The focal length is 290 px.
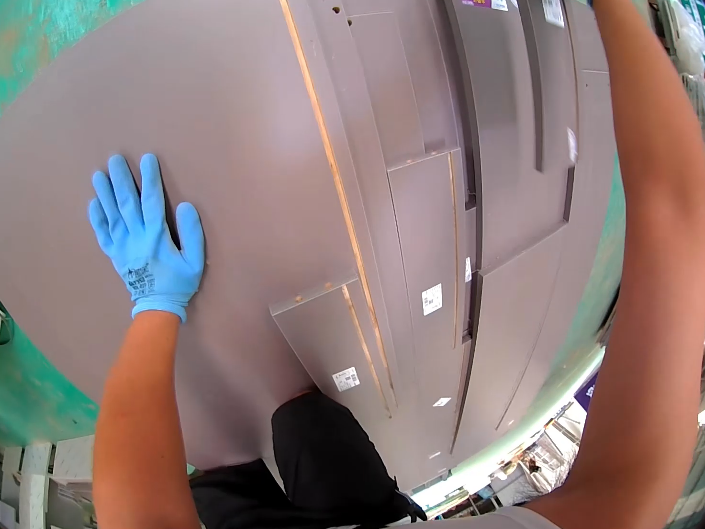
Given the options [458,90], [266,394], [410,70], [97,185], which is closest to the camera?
[97,185]

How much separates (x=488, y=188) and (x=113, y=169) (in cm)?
50.4

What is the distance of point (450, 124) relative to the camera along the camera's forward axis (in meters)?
0.390

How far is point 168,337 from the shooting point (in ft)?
0.764

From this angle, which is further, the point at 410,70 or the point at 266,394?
the point at 266,394

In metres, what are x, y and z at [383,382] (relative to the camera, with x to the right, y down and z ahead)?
(0.063, 0.236, 0.550)

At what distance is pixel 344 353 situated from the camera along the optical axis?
44.8 cm

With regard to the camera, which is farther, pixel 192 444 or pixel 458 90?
pixel 192 444

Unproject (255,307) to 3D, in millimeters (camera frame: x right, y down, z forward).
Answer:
(-126, 56, 367)

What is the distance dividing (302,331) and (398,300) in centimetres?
16.8

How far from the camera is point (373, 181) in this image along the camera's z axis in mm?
350

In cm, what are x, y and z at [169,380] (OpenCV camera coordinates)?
(-16.3, 10.6, 21.0)

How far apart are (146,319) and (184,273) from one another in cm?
6.4

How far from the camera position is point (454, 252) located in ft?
1.560

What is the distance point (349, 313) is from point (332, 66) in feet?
1.033

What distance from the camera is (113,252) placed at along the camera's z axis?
0.774ft

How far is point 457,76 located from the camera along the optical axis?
349mm

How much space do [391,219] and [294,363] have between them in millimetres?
257

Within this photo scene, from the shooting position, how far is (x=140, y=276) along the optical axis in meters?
0.246

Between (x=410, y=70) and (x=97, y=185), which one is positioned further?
(x=410, y=70)

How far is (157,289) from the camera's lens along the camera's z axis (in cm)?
25.3

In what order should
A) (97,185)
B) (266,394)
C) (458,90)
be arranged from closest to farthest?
(97,185), (458,90), (266,394)

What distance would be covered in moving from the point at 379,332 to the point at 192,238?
32.7 centimetres
